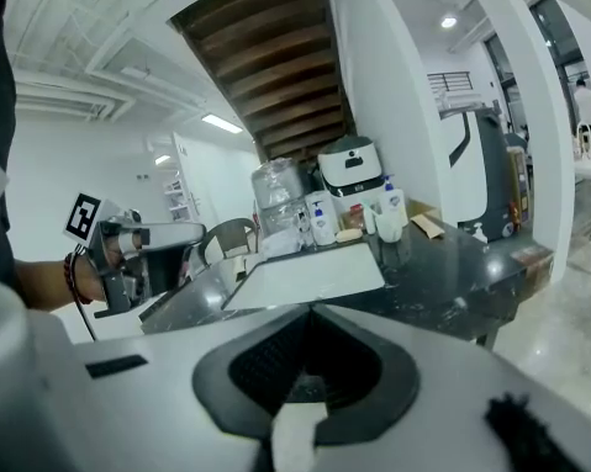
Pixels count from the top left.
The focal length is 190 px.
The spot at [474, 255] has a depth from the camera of 1.1 feet.
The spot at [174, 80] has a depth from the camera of 5.0 feet.
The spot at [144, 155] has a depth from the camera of 6.5 feet.
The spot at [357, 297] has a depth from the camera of 1.2 feet.
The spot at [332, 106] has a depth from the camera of 6.3 feet.
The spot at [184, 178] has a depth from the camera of 7.3 feet.
